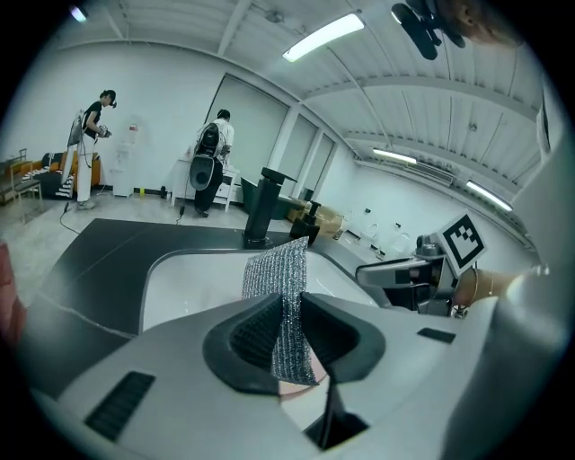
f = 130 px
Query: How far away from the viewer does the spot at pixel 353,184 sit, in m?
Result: 4.46
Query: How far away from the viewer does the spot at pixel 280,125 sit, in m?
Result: 2.70
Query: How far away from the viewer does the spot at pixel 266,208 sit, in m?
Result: 0.31
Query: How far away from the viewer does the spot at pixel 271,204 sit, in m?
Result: 0.31
